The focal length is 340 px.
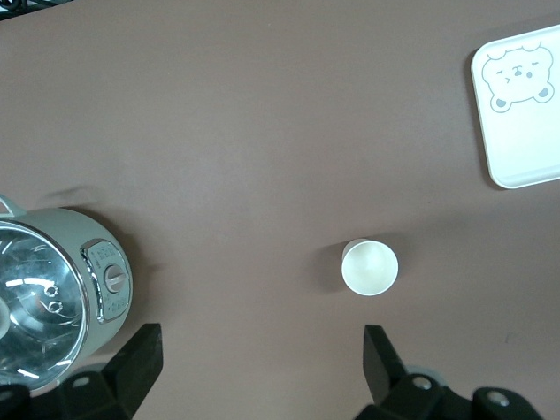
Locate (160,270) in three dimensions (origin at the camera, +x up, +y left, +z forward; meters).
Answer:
(-0.102, 0.202, 0.581)

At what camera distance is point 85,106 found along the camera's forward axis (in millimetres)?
567

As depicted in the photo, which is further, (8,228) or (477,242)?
(477,242)

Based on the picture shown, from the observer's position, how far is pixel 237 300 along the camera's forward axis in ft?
1.888

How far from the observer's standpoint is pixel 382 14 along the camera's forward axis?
0.520 metres

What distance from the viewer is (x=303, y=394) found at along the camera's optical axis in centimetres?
58.1

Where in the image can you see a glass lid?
(42, 302)

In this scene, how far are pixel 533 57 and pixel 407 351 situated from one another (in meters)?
0.495

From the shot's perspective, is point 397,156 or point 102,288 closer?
point 102,288

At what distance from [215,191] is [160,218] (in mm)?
105

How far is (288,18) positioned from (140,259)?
46.0 cm

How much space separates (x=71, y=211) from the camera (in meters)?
0.545

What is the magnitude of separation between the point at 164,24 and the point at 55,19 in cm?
18.2

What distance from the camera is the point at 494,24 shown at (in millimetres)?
509

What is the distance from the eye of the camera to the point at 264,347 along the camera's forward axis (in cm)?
57.9

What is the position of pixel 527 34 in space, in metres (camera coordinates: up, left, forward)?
(0.261, -0.367, 0.502)

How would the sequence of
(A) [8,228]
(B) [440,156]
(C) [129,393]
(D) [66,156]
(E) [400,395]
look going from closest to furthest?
(E) [400,395] < (C) [129,393] < (A) [8,228] < (B) [440,156] < (D) [66,156]

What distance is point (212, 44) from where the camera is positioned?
21.38 inches
